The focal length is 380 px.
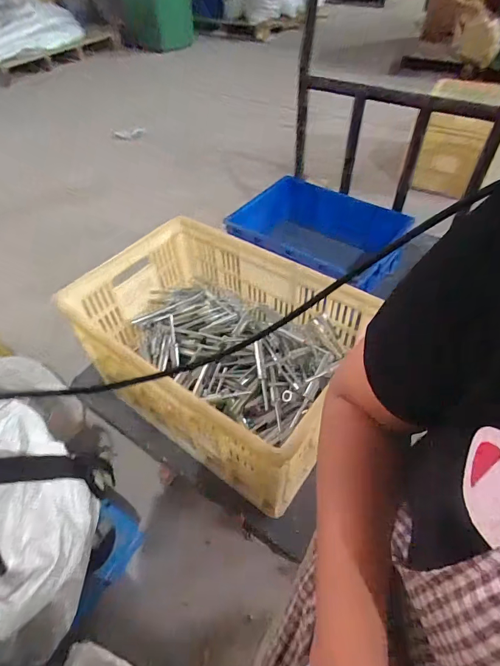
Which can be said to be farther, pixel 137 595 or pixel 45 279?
pixel 45 279

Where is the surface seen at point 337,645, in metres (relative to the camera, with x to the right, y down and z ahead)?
(0.055, 0.198, 0.238)

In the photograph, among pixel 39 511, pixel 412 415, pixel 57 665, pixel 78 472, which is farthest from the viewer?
pixel 57 665

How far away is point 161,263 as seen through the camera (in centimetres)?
77.4

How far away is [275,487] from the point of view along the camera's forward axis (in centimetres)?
62.3

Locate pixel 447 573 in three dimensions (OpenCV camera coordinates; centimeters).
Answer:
(9.6, 11.7, 18.3)

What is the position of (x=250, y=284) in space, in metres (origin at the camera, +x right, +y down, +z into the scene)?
(0.002, -0.098, 0.761)

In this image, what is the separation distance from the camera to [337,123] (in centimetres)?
204.5

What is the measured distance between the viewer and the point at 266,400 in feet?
2.202

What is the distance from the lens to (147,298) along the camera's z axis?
2.526ft

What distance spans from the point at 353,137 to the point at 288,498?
97.5 cm

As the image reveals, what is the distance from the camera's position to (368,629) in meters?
0.233

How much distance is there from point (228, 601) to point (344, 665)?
61.0cm

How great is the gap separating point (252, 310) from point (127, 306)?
0.824 feet

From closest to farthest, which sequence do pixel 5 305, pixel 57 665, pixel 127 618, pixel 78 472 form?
pixel 78 472 → pixel 57 665 → pixel 127 618 → pixel 5 305

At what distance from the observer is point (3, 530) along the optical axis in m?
0.407

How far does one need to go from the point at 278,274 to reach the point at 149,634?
2.317 feet

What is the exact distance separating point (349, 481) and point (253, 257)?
491mm

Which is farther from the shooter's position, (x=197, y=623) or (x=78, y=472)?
(x=197, y=623)

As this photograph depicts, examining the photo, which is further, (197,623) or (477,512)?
(197,623)

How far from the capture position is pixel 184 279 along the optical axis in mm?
867

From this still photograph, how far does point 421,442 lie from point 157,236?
60.7cm

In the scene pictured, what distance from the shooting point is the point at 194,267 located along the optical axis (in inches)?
33.08
